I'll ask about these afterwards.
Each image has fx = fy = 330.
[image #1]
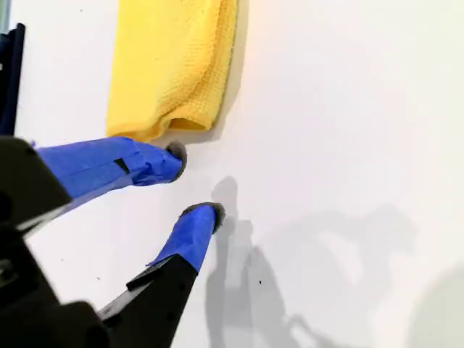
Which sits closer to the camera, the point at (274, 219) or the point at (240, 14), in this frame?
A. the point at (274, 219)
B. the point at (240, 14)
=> A
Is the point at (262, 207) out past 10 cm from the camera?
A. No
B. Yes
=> B
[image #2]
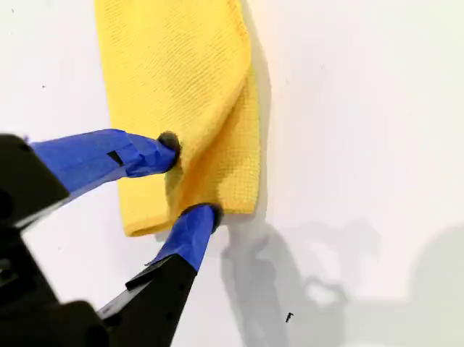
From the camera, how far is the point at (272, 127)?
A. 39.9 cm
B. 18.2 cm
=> B
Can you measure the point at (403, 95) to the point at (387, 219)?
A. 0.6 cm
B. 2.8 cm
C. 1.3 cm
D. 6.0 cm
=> D
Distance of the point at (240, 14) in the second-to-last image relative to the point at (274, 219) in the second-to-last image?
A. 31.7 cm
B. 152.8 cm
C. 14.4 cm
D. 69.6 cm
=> C
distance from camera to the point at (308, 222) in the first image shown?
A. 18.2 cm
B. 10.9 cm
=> A
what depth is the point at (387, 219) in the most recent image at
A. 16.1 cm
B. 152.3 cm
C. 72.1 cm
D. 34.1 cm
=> A
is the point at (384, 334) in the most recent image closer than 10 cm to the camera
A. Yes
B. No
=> B
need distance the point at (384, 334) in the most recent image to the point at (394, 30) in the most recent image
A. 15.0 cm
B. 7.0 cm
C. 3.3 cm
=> A
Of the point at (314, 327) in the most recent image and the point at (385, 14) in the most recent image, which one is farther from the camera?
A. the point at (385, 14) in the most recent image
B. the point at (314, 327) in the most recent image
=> B
